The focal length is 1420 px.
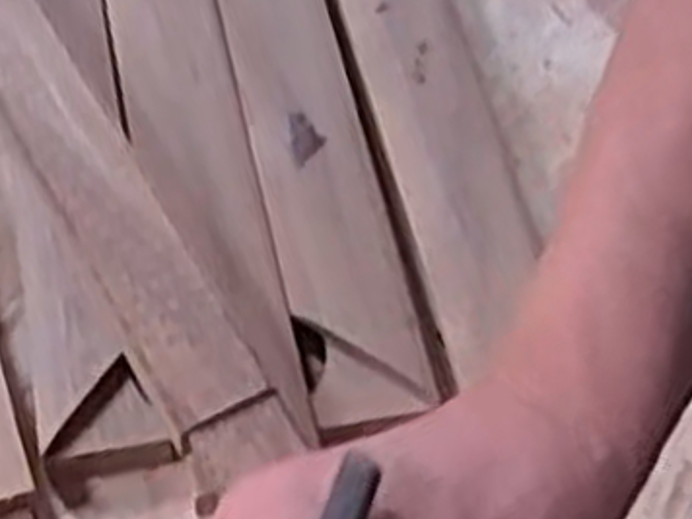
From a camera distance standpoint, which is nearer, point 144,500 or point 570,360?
point 570,360

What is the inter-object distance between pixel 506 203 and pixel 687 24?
21.5 centimetres

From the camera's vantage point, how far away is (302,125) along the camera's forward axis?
0.575 meters

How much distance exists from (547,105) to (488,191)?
6.5cm

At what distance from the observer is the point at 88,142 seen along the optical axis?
0.544 m

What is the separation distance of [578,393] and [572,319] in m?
0.019

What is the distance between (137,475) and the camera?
0.522m

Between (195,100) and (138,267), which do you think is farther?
(195,100)

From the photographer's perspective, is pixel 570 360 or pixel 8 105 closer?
pixel 570 360

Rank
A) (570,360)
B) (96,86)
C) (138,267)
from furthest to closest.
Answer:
(96,86), (138,267), (570,360)

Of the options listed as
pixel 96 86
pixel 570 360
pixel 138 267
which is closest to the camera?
pixel 570 360

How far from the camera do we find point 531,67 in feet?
2.068

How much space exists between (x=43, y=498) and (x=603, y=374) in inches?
9.74

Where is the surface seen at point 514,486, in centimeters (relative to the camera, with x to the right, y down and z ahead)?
(3.8, 5.1, 32.7)

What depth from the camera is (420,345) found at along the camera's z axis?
525 millimetres

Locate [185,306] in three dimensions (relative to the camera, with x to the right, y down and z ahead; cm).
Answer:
(-5.6, 1.6, 50.0)

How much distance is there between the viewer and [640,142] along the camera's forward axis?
1.176ft

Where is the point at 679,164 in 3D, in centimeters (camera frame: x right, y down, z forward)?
(8.2, -2.4, 35.3)

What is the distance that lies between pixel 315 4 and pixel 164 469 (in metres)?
0.214

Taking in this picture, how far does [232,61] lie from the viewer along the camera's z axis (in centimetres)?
58.8

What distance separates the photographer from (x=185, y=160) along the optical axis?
0.555 metres

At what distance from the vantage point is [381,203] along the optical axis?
55.9cm

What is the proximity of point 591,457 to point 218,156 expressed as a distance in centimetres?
26.4
